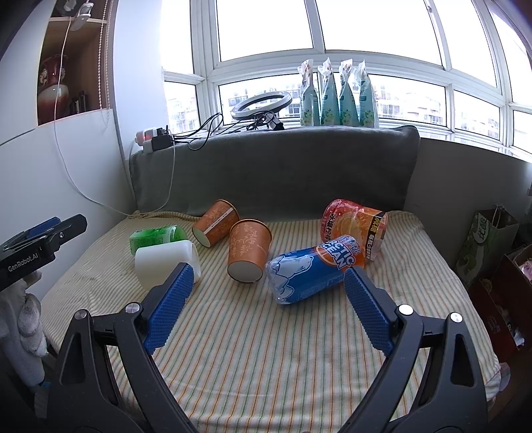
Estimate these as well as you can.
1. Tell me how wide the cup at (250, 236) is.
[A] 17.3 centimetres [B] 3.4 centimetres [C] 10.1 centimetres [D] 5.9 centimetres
D
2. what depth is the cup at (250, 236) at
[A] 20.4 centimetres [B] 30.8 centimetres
B
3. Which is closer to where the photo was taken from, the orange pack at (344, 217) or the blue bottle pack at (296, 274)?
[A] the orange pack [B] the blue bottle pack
B
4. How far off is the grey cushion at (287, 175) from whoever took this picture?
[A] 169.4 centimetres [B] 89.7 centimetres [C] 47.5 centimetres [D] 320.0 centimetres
C
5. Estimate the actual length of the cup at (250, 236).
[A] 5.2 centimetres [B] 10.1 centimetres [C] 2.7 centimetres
B
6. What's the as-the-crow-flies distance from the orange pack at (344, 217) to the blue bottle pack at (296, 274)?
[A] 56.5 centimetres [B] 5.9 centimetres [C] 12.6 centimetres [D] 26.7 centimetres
C
